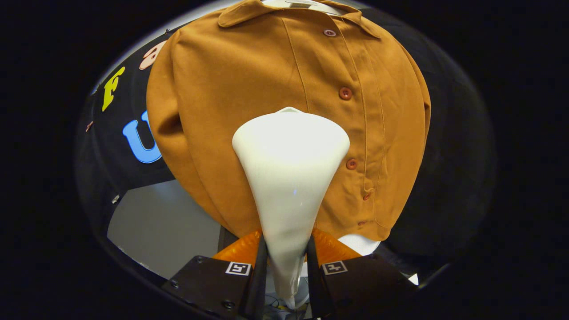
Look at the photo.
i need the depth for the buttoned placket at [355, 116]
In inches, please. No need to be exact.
6
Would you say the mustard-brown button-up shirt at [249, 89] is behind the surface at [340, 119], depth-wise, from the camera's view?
No.
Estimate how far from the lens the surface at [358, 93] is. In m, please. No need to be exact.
0.13
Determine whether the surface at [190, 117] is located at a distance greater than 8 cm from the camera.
Yes.
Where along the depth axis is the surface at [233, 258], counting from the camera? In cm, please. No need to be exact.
8
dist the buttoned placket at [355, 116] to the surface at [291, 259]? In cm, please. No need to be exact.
18
